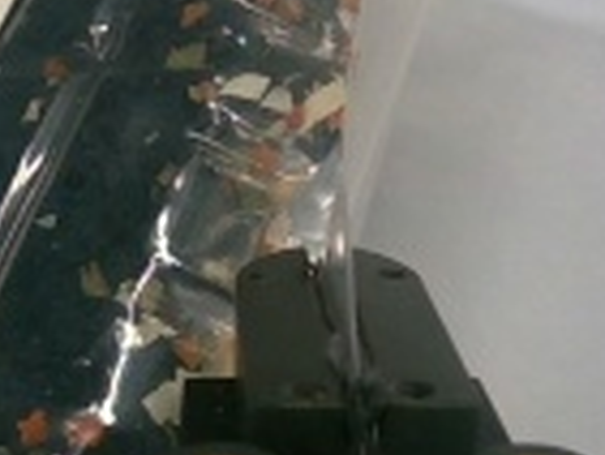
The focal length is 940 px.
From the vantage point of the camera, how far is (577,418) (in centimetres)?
14.5

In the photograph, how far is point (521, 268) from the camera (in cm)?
16.1

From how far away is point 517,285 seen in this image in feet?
0.522

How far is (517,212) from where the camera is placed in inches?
6.56

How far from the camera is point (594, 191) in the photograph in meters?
0.166

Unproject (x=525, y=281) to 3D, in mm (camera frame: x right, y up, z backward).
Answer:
(37, -9, -159)

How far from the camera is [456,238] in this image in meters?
0.166

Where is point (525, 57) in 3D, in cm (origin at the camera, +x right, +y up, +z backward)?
(4.2, 3.2, -18.5)

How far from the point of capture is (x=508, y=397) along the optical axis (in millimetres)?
149

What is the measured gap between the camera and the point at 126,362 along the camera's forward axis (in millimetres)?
122

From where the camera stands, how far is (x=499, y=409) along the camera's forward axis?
14.8cm
